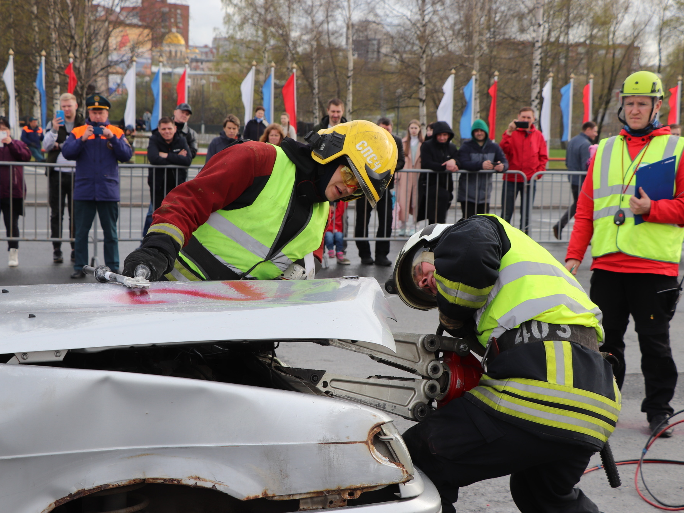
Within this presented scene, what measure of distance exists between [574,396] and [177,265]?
1712 mm

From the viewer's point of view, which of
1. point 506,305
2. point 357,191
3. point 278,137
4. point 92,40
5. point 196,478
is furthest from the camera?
point 92,40

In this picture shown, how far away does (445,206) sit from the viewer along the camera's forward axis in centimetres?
889

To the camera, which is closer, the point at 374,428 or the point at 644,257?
the point at 374,428

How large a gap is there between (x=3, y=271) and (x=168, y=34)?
27646 millimetres

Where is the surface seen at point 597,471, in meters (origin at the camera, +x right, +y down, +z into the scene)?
(1.30, 1.10, 3.28)

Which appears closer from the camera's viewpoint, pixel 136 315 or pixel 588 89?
pixel 136 315

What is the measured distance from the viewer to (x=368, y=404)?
7.36 feet

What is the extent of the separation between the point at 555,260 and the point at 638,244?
5.13ft

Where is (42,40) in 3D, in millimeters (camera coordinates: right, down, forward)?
(-12623, -9090, 27135)

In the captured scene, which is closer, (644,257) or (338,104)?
(644,257)

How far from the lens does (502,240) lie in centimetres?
227

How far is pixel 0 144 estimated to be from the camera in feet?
27.2

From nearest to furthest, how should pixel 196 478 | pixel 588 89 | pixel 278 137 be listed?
pixel 196 478 → pixel 278 137 → pixel 588 89

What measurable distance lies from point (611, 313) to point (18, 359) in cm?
326

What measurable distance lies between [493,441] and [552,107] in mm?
48735

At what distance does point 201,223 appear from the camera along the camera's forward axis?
8.55ft

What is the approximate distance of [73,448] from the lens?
1539 mm

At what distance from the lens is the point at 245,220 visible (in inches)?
108

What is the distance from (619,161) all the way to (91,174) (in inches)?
217

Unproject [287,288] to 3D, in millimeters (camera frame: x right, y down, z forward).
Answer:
(-196, 116, 2311)

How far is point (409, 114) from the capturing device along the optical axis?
46.6 metres

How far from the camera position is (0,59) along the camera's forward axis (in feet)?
101
